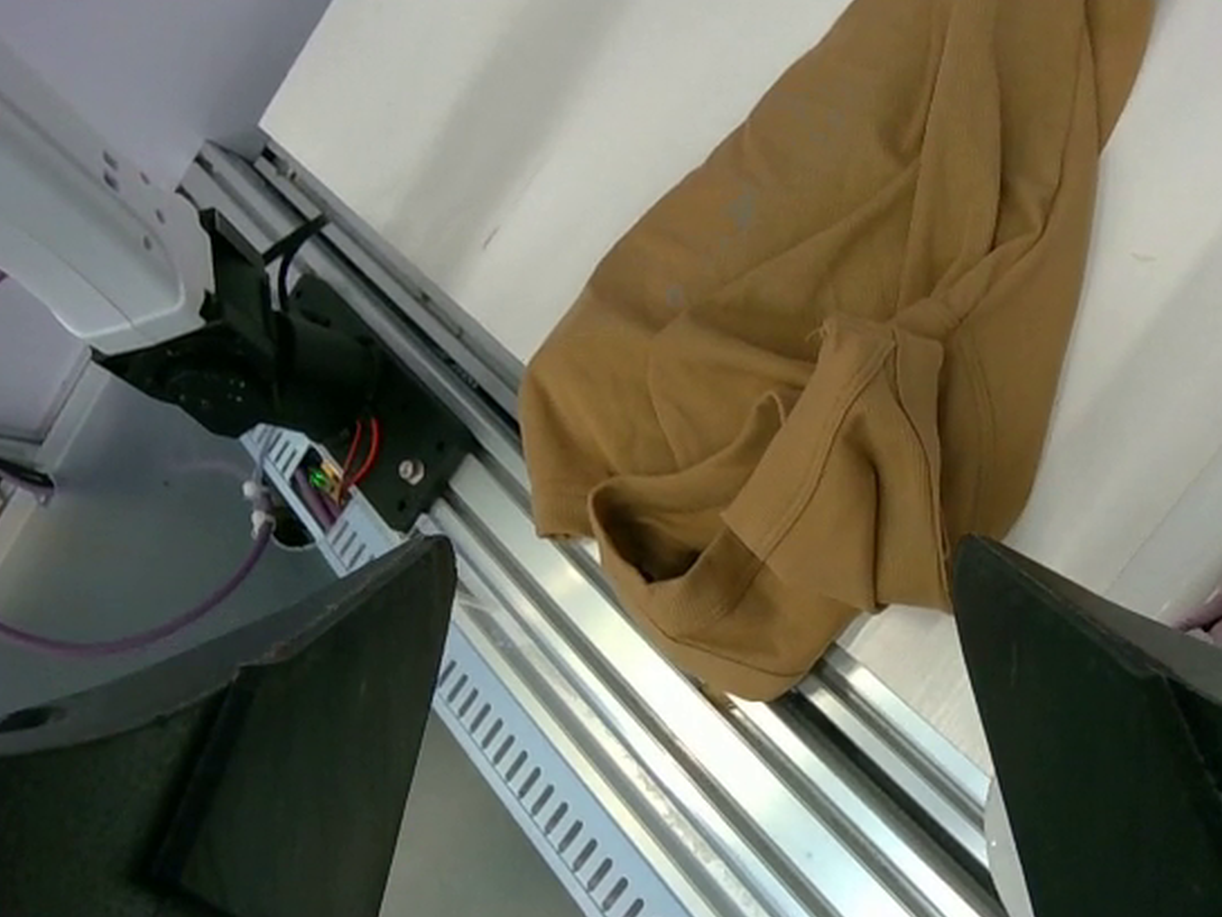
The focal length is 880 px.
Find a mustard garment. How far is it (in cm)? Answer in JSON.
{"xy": [788, 393], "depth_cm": 34.2}
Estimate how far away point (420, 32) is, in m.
0.581
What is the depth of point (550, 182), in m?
0.492
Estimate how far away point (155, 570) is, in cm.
59.6
